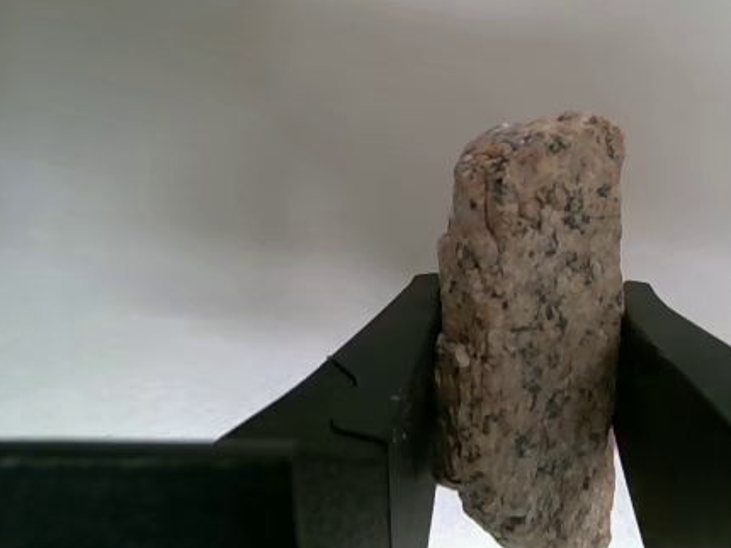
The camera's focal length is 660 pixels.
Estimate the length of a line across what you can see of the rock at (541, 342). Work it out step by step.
True span ≈ 2.5 cm
Endpoints: (440, 340), (618, 345)
Span in the image = √((618 - 440)² + (345 - 340)²) = 178 px
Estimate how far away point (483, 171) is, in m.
0.082
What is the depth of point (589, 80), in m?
0.150
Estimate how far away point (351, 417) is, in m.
0.062
